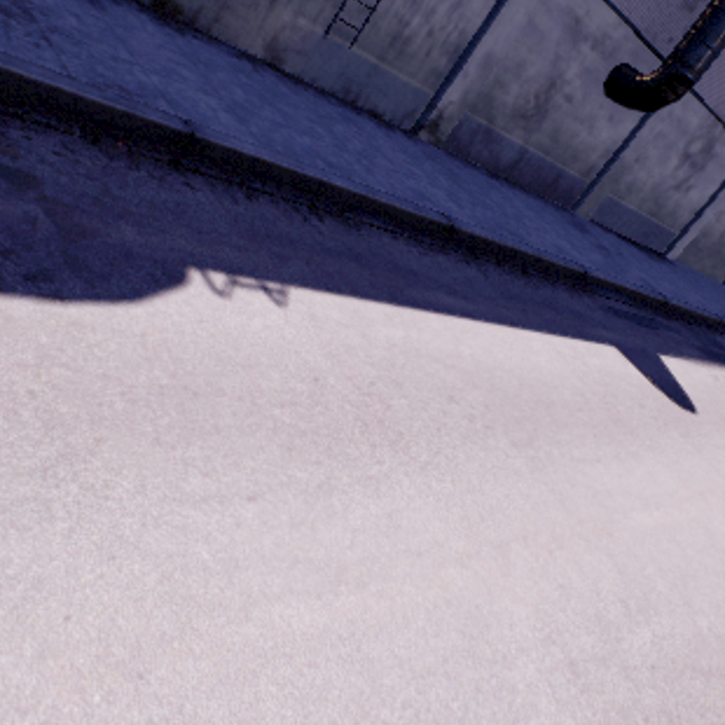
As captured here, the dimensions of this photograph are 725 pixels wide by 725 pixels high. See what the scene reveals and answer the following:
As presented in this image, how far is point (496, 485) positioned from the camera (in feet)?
21.8

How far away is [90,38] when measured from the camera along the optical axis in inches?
353

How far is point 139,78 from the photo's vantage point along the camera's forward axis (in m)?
8.86

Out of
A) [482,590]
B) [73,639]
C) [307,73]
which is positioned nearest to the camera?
[73,639]

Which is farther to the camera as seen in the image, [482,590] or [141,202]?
[141,202]

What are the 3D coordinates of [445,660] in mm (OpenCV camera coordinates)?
(523, 1780, 4591)

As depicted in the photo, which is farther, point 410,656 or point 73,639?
point 410,656

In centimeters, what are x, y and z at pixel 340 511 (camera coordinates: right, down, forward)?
(-12, 98, 514)

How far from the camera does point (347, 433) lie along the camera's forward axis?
593 cm

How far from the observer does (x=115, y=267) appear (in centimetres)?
594

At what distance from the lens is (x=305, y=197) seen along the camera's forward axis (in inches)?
376

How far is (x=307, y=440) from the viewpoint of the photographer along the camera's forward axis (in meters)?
5.57

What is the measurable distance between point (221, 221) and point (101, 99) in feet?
5.50

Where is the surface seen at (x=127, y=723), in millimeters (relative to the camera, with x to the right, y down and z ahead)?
(-943, 1475, 3296)

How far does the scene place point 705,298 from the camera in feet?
82.9

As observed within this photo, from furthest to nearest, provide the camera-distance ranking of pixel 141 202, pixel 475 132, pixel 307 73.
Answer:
pixel 475 132 > pixel 307 73 > pixel 141 202

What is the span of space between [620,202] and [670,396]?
13.2m

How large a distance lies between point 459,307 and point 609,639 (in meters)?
5.09

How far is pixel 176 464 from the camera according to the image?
4.63 metres

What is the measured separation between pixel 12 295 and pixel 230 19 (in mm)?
9444

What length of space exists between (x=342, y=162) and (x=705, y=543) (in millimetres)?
7183

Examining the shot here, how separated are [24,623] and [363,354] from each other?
422 cm

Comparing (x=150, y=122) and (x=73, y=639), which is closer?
(x=73, y=639)
